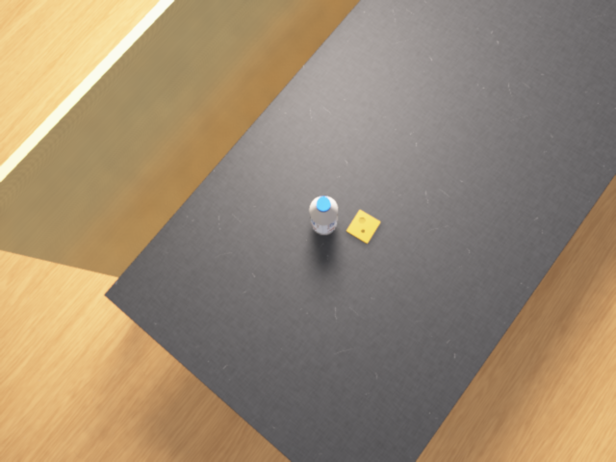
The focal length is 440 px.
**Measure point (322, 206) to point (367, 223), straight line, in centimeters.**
Approx. 18.7 centimetres.

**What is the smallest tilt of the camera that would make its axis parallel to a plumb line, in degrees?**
Approx. 13°.

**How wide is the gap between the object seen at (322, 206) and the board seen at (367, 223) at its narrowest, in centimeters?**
Approx. 2.6 centimetres.

